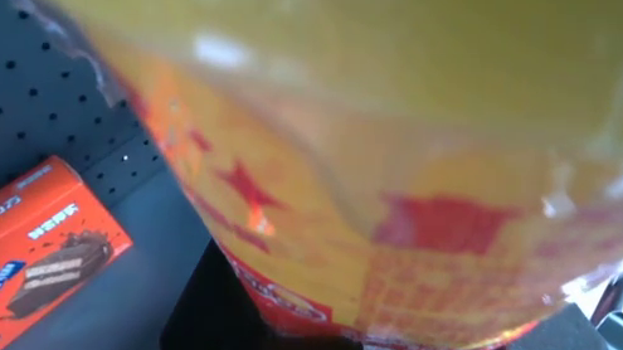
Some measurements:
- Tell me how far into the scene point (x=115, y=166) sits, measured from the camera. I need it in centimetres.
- 36.9 cm
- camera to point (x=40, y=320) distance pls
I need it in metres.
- 0.327 m
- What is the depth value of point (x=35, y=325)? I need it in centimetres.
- 32.4 cm
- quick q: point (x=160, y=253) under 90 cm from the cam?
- yes
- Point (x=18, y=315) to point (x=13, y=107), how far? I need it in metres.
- 0.151 m
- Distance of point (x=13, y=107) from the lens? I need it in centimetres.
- 28.3 cm
